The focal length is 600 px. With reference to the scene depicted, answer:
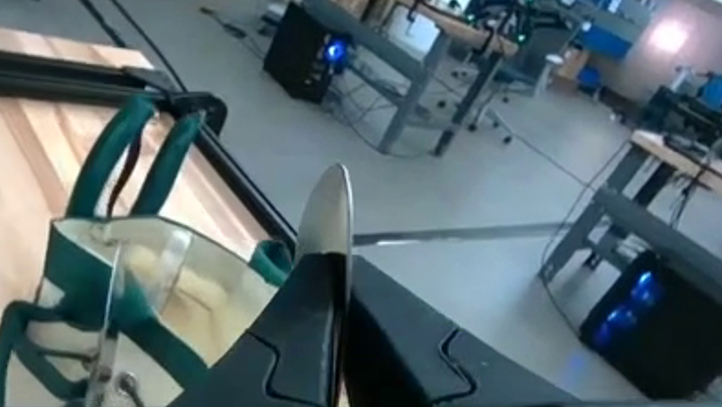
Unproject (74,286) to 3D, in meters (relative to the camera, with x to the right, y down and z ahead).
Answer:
(-0.118, 0.035, 0.234)

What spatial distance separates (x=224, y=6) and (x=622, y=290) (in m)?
3.451

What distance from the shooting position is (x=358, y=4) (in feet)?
12.626

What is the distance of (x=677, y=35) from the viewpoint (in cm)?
514.0

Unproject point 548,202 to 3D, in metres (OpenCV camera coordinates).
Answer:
(1.207, -0.011, 4.058)

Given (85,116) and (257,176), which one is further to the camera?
(257,176)

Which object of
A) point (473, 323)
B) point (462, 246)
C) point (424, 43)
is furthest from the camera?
point (424, 43)

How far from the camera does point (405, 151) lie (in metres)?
3.698

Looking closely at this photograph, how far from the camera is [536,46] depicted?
406.5cm

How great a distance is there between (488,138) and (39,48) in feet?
14.206

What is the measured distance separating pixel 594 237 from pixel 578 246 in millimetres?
663

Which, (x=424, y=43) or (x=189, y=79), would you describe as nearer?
(x=189, y=79)

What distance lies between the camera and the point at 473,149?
4368 millimetres

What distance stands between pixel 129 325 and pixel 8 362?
0.180 feet

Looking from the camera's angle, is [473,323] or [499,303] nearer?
[473,323]

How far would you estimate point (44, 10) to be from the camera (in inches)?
115.29

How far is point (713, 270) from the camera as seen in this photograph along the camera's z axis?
2441mm

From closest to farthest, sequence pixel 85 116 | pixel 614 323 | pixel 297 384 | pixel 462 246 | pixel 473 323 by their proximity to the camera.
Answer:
pixel 297 384, pixel 85 116, pixel 473 323, pixel 614 323, pixel 462 246

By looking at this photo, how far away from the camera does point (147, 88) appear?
708 mm

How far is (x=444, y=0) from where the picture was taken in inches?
146.28

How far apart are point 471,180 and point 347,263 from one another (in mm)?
3744

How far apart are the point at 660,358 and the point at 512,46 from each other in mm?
1983

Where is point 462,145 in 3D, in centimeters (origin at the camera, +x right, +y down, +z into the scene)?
(69.9, -41.1, 429.7)
